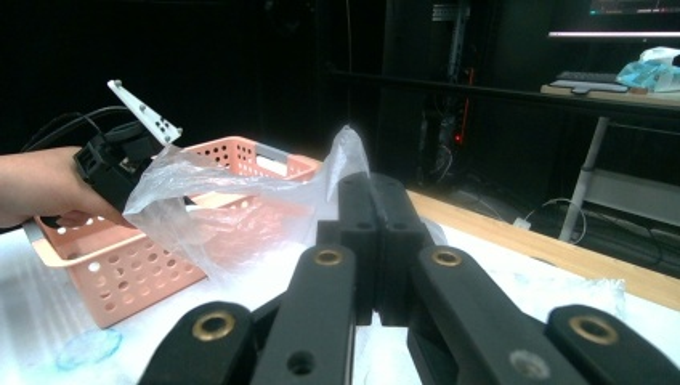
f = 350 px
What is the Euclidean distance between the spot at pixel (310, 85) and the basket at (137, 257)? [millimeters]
1226 millimeters
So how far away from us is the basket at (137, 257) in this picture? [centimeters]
31.6 centimeters
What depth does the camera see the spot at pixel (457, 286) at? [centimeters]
6.5 centimeters
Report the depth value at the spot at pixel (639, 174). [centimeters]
131.0 centimeters
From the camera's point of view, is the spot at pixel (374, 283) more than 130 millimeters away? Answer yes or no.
No
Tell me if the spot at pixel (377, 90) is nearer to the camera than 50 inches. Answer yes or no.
No
